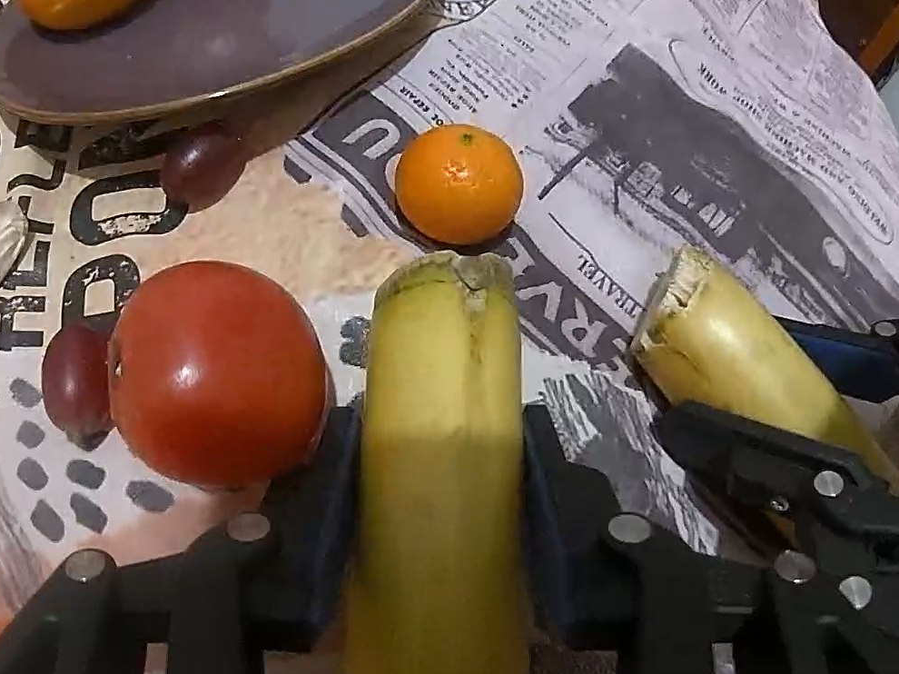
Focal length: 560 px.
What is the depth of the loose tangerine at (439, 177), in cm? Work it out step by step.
Real span ≈ 3.4 cm
Edge pixels: (396, 160), (519, 209)
Span in pixels = √((519 - 396)² + (209 - 160)²) = 132 px
Depth = focal length × real span / span in pixels = 560 × 3.4 / 132 = 14.4 cm
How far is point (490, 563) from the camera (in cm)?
8.5
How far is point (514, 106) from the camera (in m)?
0.184
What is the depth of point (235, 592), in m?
0.062
